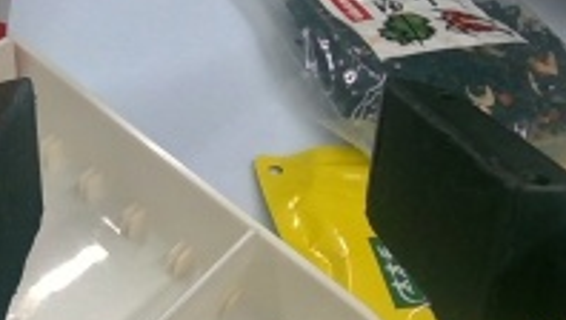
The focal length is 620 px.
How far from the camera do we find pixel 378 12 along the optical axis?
356 mm

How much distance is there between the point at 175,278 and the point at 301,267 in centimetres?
6.1

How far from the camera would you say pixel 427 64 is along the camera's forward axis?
1.106 ft

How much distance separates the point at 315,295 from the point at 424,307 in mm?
59

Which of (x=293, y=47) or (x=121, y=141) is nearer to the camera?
(x=121, y=141)

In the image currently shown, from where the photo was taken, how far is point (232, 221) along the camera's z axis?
217mm

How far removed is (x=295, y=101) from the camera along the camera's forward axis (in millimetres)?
338

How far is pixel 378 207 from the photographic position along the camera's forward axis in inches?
4.38

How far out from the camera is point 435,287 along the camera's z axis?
3.80 inches

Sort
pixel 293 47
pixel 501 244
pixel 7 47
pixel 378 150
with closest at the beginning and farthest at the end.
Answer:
pixel 501 244, pixel 378 150, pixel 7 47, pixel 293 47

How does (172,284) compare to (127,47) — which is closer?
(172,284)

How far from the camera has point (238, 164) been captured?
0.983 ft

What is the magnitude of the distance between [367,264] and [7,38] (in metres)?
0.174

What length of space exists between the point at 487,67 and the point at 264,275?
0.629ft

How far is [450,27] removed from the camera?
0.362 meters

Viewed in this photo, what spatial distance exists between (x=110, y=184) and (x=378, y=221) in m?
0.163

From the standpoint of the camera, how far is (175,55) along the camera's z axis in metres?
0.338

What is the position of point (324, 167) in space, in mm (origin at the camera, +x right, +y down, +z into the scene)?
(18, 3, 293)

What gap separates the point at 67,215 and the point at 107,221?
0.017m

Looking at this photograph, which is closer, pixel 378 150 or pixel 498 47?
pixel 378 150

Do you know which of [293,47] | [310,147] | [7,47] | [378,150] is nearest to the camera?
[378,150]

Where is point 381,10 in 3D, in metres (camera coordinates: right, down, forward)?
(0.053, -0.083, 0.358)

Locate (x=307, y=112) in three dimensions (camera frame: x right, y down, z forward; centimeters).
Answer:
(1.1, -2.5, 33.3)
